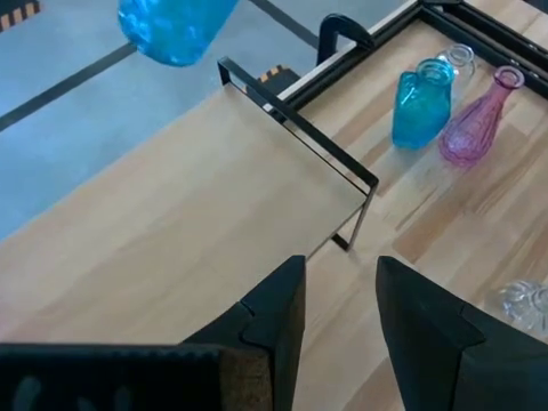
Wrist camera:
Query: Toward which side of the image, left or right, must the blue vase at 420,118 move to be horizontally centred?
Result: left
Query: Fingers open to 10 centimetres. Is the blue vase at 420,118 narrow enough for them?
Result: yes
Query: To place the pink vase at 468,133 at the horizontal centre of the image, should we move it left or right?
Result: left
